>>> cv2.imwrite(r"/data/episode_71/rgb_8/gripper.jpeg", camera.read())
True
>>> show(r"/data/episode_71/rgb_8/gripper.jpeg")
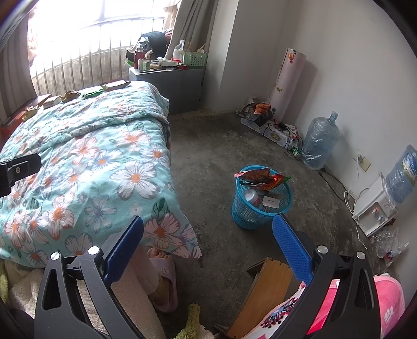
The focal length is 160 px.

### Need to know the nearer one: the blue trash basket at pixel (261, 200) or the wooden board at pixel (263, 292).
wooden board

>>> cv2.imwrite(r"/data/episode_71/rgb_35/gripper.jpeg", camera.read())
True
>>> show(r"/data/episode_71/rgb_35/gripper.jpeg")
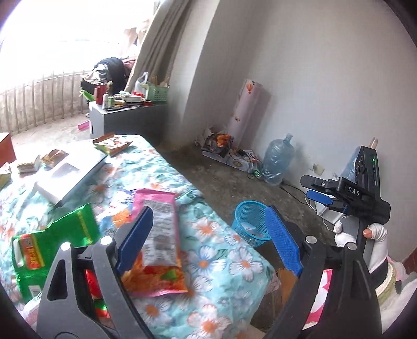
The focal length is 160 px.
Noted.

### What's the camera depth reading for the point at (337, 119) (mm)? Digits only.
1097

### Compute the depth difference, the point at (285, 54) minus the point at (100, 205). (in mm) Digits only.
920

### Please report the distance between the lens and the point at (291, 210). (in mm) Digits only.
1200

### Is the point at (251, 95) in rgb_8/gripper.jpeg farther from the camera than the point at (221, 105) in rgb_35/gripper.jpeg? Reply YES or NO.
NO.

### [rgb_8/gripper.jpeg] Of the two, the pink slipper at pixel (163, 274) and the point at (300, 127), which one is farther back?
point at (300, 127)

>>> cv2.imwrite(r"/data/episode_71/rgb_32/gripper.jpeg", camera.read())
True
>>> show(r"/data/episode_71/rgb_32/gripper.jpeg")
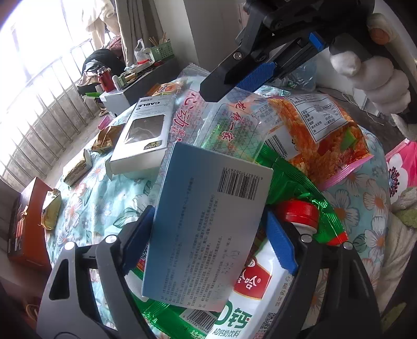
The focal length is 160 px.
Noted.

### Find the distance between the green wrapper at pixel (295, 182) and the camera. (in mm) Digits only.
137

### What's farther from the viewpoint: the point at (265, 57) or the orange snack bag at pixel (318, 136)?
orange snack bag at pixel (318, 136)

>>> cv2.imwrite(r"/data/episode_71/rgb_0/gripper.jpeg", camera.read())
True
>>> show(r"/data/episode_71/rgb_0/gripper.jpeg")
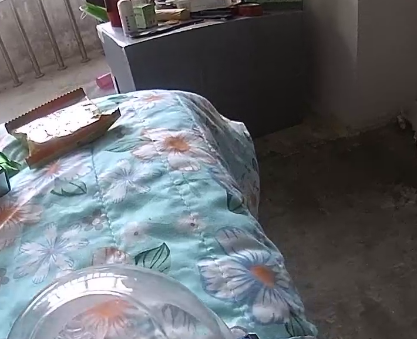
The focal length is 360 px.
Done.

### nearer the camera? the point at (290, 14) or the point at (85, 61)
point at (290, 14)

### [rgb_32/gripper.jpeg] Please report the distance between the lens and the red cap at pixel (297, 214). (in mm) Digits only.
100

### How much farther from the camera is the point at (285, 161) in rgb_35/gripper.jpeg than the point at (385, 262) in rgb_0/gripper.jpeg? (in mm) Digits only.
560

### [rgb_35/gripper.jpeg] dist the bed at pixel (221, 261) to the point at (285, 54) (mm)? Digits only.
1729

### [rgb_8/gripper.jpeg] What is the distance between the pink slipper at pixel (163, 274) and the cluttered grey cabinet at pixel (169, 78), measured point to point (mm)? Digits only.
1238

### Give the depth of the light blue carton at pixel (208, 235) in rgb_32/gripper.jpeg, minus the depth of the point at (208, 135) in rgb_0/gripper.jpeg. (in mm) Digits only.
-251

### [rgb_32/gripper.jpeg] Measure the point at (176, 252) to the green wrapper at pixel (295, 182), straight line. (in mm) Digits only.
119

